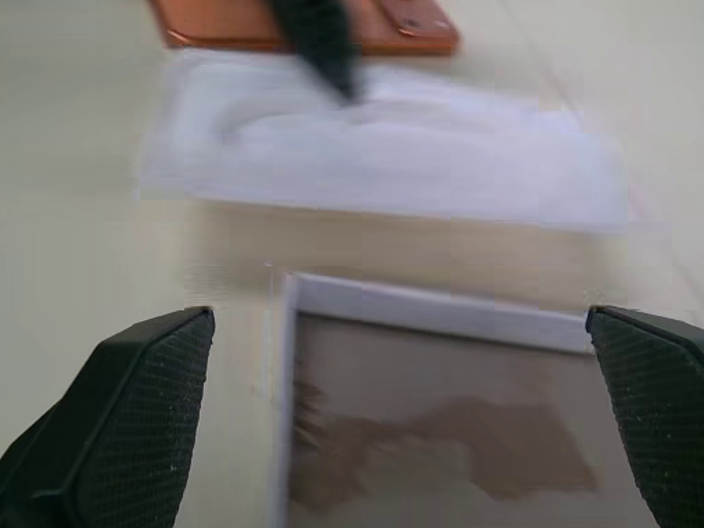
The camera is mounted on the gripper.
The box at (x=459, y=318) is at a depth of 20 cm.
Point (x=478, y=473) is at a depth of 16 cm.
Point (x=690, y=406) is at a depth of 7 cm.
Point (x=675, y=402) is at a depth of 7 cm.
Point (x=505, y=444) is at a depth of 17 cm.
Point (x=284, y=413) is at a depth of 16 cm.
